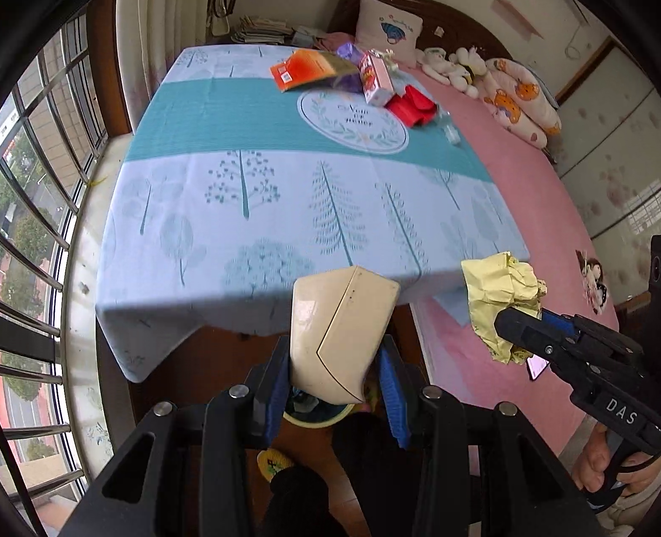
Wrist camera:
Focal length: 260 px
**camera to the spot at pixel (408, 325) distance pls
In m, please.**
Approximately 0.738 m

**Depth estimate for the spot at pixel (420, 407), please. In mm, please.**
Approximately 71 mm

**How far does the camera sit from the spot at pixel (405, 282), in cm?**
Approximately 28.7 cm

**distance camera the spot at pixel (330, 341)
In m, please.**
Approximately 0.103 m

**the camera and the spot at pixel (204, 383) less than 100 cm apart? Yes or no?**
Yes

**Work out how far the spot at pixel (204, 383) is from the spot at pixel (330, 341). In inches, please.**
Approximately 31.2 in

